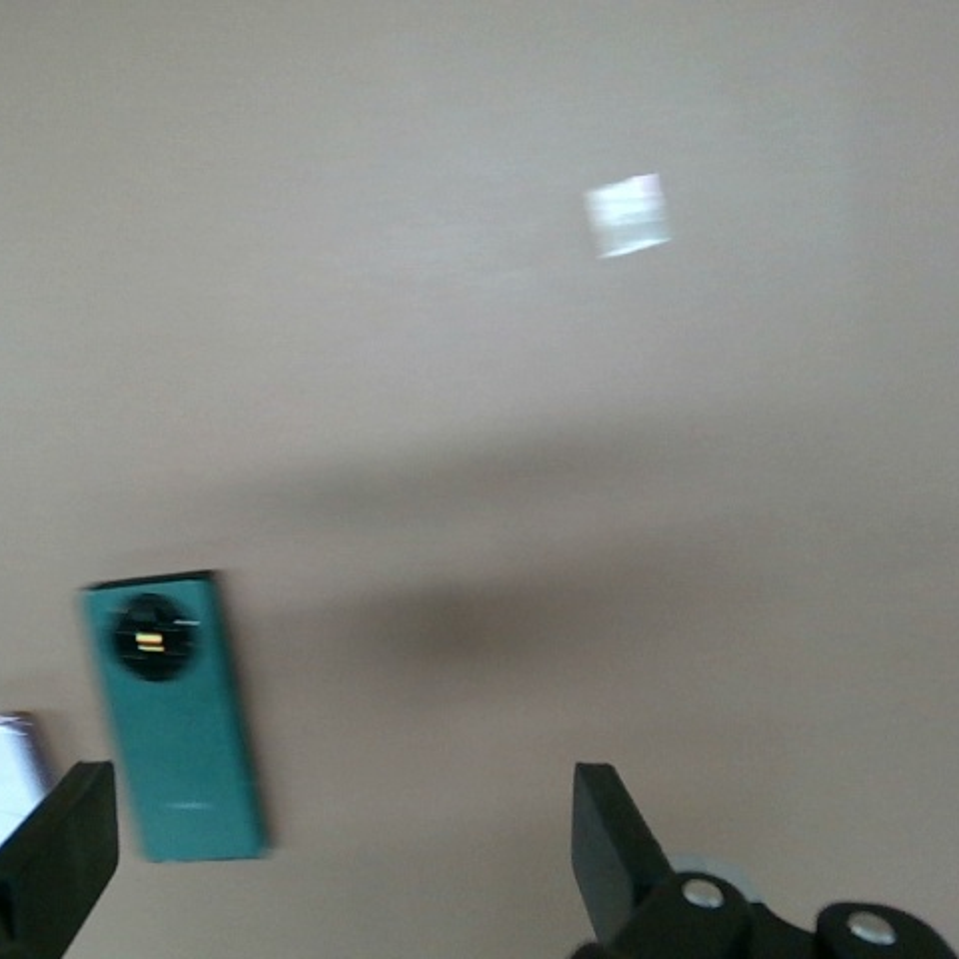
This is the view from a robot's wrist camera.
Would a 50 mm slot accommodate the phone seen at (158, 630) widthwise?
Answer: No
